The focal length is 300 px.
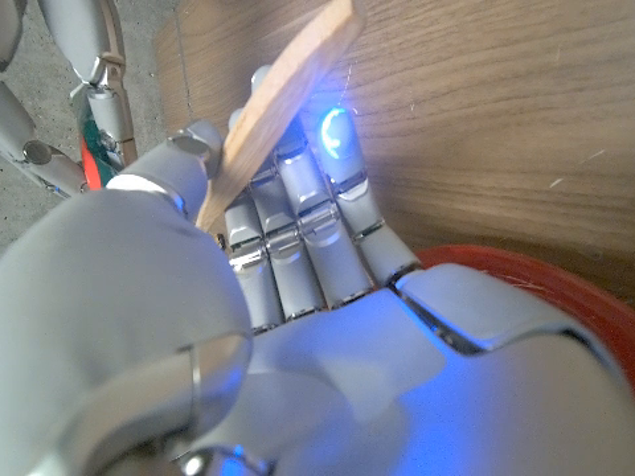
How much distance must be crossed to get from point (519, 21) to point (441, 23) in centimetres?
4.2

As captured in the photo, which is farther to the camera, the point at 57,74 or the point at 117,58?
the point at 57,74

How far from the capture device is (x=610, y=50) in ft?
0.434

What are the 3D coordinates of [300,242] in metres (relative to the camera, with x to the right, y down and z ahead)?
(-0.006, 0.002, 0.105)

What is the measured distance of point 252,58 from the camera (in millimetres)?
352

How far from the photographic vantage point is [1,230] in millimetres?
591

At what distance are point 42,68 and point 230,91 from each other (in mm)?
524

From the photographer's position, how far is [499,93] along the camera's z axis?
0.165 meters

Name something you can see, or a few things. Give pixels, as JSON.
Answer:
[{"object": "spoon", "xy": [279, 93]}]

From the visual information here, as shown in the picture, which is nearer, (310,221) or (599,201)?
(310,221)

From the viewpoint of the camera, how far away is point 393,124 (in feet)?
0.716

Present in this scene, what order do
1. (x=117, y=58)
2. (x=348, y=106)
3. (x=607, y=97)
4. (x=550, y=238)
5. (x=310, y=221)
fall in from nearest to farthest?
(x=310, y=221) < (x=607, y=97) < (x=550, y=238) < (x=117, y=58) < (x=348, y=106)

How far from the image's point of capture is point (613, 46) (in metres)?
0.131

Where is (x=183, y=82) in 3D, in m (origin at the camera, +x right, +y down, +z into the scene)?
(-0.260, -0.275, 0.559)

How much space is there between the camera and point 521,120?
0.159 metres

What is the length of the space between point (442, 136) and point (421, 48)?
0.172ft

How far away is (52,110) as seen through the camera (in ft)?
2.040

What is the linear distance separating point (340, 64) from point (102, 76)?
172 millimetres
